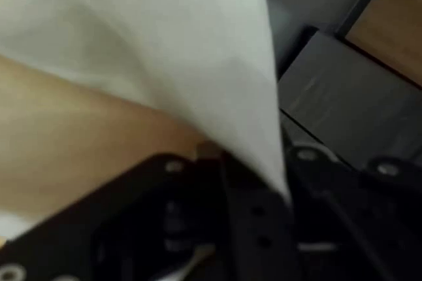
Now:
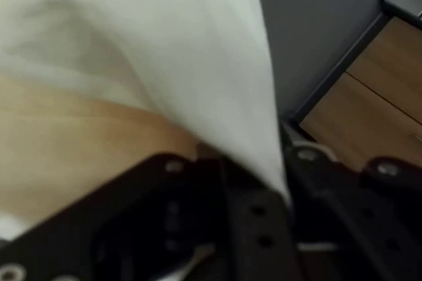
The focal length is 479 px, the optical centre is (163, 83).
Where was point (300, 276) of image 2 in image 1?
on the gripper
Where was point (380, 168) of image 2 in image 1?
on the gripper
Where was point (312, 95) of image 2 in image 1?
[355, 5]
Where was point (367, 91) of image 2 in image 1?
out of view
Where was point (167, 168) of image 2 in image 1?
on the gripper
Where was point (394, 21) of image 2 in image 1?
out of view
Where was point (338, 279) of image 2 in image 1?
on the gripper
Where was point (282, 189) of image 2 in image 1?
on the gripper
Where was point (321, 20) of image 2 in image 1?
out of view
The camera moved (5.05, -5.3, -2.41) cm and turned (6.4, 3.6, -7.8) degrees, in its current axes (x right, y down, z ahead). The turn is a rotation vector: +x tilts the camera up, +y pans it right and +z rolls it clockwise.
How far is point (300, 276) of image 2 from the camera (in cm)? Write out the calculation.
Match in image 1: it moves with the camera, so can't triangulate
Depth by eye ≈ 7.6 cm
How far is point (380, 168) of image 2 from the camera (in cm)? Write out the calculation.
Match in image 1: it moves with the camera, so can't triangulate
Depth by eye ≈ 12.0 cm
